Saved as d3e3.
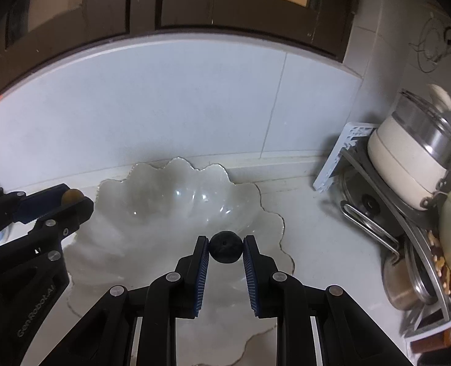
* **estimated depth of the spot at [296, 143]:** 34.5 cm
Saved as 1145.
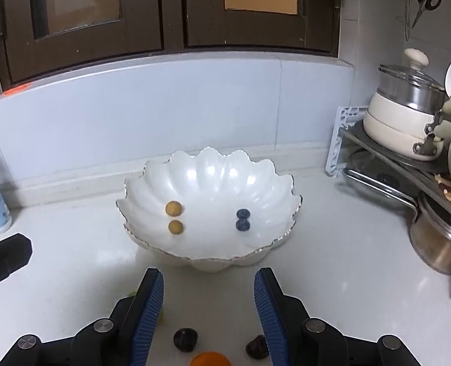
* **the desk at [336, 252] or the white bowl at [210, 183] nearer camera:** the desk
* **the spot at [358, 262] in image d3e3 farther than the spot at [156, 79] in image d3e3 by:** 6.2 cm
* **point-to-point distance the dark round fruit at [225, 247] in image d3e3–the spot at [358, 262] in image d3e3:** 30.8 cm
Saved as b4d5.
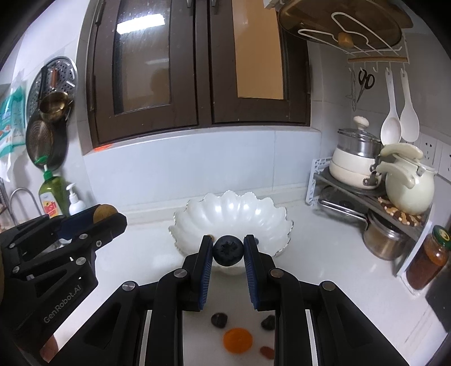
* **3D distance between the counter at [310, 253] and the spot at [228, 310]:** 23.7 cm
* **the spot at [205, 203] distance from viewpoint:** 49.7 cm
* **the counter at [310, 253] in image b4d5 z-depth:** 37.1 cm
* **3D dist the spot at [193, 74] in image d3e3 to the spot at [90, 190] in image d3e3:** 25.6 cm
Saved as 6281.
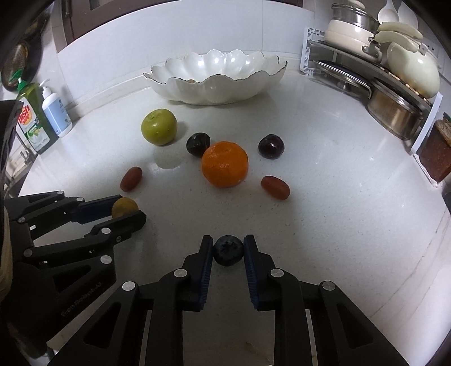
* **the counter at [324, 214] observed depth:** 15.0 cm
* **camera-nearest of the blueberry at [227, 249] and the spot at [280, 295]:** the spot at [280, 295]
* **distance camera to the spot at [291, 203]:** 15.9 cm
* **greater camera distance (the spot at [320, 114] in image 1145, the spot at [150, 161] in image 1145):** the spot at [320, 114] in image 1145
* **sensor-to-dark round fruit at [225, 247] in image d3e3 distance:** 11.1 cm
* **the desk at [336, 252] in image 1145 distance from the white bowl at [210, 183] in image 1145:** 26.6 cm
